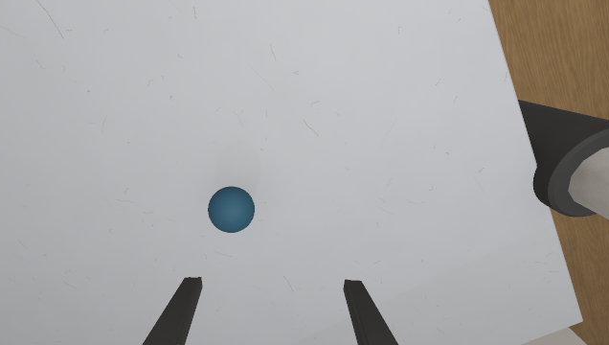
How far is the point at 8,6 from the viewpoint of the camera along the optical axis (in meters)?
0.202

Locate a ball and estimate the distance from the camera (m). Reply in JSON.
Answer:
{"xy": [231, 209], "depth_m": 0.242}

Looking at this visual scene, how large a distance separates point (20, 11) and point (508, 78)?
385 millimetres

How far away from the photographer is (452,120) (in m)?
0.275

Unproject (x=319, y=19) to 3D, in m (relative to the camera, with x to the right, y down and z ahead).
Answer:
(0.009, -0.114, 0.232)

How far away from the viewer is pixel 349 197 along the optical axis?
295 mm

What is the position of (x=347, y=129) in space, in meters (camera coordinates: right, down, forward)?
(0.036, -0.036, 0.268)

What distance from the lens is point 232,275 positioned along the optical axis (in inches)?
12.58

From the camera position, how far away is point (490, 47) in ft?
0.837

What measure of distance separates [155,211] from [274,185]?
123 millimetres

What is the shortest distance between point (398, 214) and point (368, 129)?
9.8cm

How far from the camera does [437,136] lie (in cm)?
28.0

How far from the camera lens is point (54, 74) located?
0.727 feet

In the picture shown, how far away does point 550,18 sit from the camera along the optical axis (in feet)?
3.551

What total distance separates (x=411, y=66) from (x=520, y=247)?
24.4 cm
